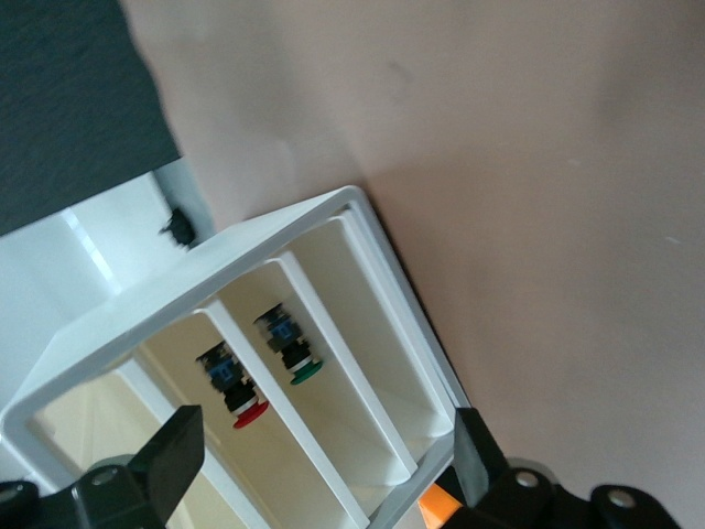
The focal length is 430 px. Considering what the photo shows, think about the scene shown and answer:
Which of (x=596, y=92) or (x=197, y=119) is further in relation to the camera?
(x=197, y=119)

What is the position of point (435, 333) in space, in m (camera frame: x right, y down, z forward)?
(0.077, 0.062, 0.413)

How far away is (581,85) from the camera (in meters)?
0.200

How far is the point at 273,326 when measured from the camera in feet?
1.389

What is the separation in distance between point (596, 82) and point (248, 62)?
32.1cm

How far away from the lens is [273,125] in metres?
0.432

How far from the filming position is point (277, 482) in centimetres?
50.2

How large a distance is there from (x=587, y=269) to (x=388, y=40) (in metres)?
0.187

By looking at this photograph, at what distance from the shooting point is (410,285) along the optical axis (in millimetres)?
402

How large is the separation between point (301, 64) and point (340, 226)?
0.449 ft

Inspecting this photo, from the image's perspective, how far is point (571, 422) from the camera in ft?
1.088

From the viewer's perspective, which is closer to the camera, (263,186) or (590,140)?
(590,140)

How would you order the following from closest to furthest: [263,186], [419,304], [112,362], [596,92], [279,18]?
[596,92]
[112,362]
[279,18]
[419,304]
[263,186]

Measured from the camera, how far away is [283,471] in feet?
1.675

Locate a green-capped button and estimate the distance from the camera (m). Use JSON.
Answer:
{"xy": [292, 348], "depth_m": 0.432}

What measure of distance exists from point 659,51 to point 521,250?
0.436 feet

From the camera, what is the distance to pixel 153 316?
0.929 ft

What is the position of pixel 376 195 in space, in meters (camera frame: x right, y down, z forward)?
(0.017, -0.063, 0.367)
